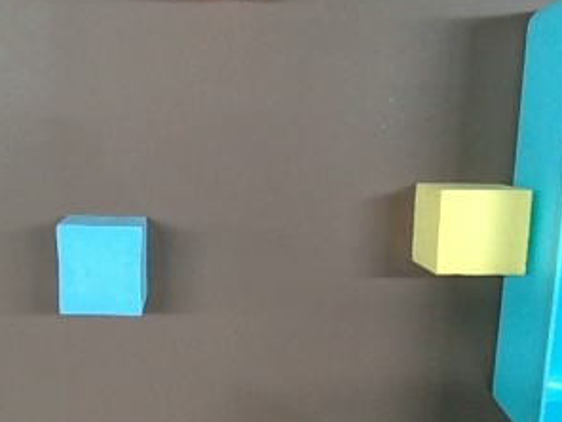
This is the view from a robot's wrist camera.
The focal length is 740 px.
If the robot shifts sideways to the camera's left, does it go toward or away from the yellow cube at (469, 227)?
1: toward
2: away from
2
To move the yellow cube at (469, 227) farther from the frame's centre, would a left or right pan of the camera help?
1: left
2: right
1
